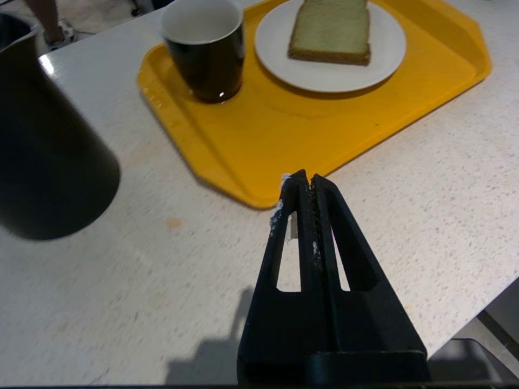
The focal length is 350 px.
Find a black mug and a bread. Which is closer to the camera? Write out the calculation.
Black mug: pixel (200, 22), depth ≈ 41.5 cm
Bread: pixel (330, 35), depth ≈ 46.9 cm
Depths: 41.5 < 46.9
Answer: black mug
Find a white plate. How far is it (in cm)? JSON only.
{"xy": [313, 76], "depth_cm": 45.4}
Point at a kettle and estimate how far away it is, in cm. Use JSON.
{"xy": [22, 161], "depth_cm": 27.7}
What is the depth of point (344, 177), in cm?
39.3
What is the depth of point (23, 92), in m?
0.256
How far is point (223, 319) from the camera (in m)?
0.317
